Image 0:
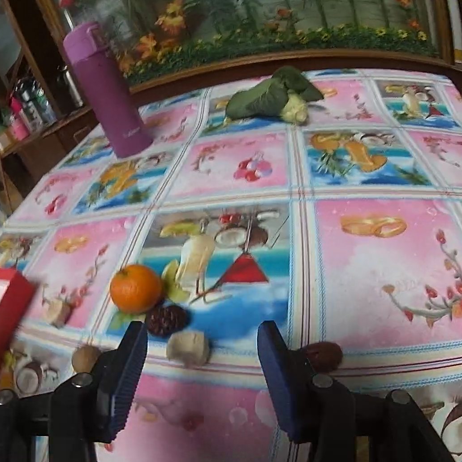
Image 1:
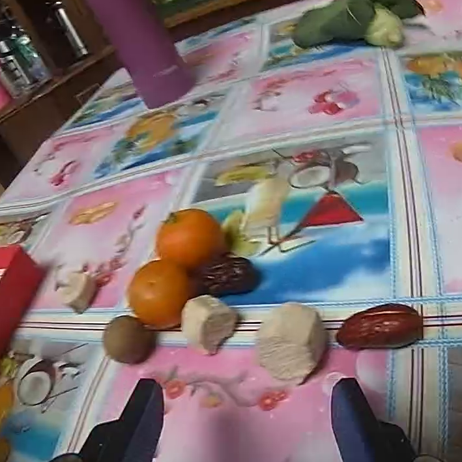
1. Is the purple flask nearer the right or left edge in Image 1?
left
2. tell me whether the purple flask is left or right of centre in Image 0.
left
